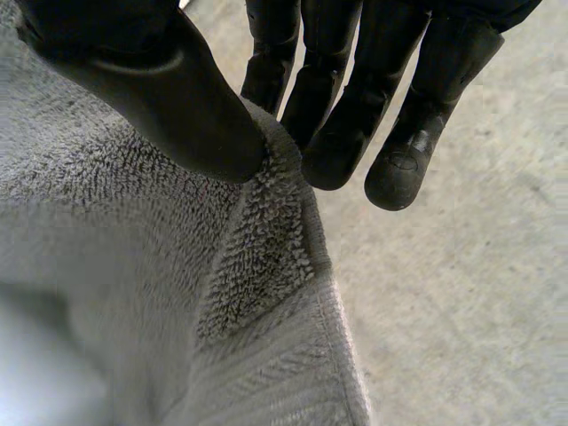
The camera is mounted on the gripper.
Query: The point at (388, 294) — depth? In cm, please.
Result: 69.2 cm
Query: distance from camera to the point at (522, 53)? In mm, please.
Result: 622 mm
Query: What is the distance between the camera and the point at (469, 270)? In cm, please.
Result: 63.7 cm
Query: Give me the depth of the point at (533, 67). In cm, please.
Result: 61.4 cm
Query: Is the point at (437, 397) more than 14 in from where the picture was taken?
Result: yes
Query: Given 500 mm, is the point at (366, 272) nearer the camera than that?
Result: no
